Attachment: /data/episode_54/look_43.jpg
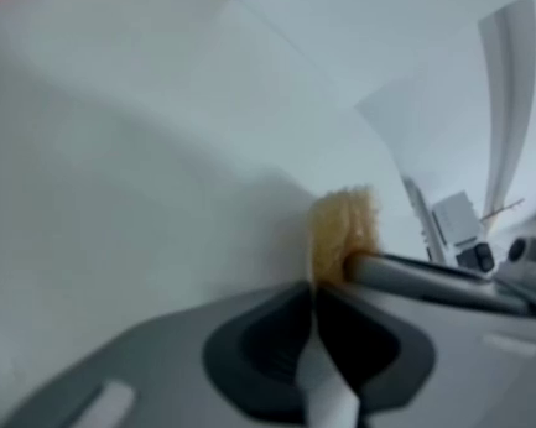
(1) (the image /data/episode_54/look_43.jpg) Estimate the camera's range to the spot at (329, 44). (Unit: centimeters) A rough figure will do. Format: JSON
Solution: {"value_cm": 30}
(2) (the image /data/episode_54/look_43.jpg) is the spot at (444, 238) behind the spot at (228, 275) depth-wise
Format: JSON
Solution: {"value": true}
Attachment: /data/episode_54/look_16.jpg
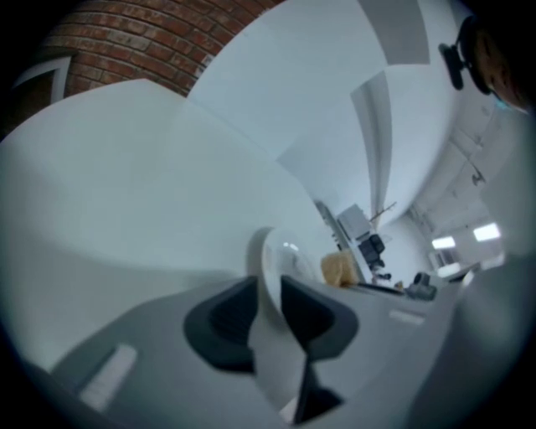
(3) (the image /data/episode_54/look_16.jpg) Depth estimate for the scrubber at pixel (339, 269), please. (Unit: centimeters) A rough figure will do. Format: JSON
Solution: {"value_cm": 15}
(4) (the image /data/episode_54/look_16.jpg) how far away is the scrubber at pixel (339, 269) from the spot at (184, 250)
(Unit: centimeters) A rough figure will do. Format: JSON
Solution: {"value_cm": 18}
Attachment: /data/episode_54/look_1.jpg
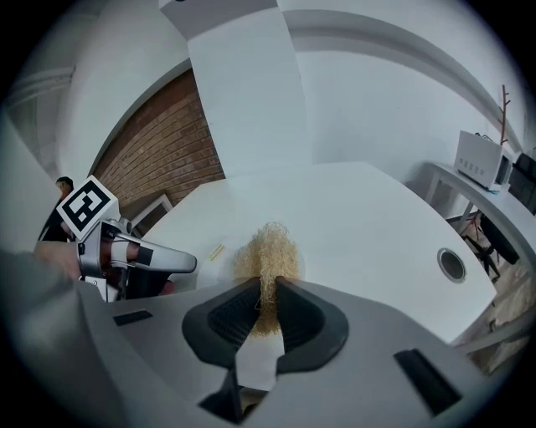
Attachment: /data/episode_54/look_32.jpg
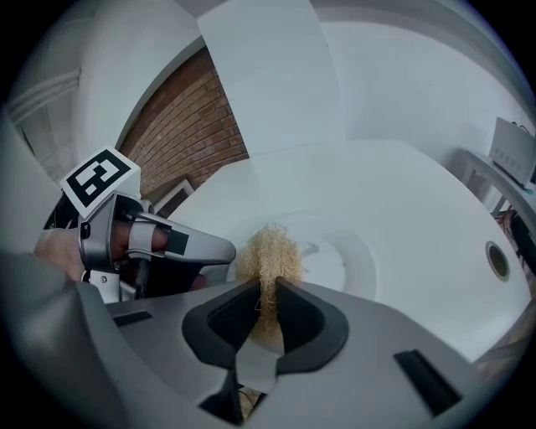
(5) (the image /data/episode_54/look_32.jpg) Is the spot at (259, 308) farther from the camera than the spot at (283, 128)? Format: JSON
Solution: {"value": false}
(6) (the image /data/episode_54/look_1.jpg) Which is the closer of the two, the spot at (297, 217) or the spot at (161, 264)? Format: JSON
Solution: {"value": "spot at (161, 264)"}
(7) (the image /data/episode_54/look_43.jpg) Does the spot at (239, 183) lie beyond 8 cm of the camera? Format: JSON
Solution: {"value": true}
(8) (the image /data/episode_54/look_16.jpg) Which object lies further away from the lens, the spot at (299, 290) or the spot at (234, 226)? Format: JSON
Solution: {"value": "spot at (234, 226)"}
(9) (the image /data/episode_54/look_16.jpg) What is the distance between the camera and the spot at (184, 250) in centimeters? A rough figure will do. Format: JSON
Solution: {"value_cm": 9}
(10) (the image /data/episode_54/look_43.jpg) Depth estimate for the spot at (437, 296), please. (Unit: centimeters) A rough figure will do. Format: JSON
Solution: {"value_cm": 7}
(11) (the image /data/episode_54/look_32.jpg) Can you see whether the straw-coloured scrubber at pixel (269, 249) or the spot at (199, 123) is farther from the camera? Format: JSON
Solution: {"value": "spot at (199, 123)"}
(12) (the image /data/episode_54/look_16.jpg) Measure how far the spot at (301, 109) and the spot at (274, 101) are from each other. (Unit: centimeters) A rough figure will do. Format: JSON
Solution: {"value_cm": 11}
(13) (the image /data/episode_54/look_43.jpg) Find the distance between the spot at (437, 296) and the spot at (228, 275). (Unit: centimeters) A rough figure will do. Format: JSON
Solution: {"value_cm": 11}
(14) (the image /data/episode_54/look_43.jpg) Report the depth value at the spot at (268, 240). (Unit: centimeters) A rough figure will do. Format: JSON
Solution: {"value_cm": 13}
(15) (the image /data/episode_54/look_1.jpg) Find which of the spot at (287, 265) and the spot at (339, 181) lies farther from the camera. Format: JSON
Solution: {"value": "spot at (339, 181)"}
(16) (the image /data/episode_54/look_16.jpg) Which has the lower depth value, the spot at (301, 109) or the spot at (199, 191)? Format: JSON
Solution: {"value": "spot at (199, 191)"}
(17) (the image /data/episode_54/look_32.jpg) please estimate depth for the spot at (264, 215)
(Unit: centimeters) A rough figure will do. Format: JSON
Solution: {"value_cm": 22}
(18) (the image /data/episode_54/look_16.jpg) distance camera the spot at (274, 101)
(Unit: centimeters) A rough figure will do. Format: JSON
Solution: {"value_cm": 33}
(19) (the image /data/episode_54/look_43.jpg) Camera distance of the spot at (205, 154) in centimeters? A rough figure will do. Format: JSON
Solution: {"value_cm": 12}
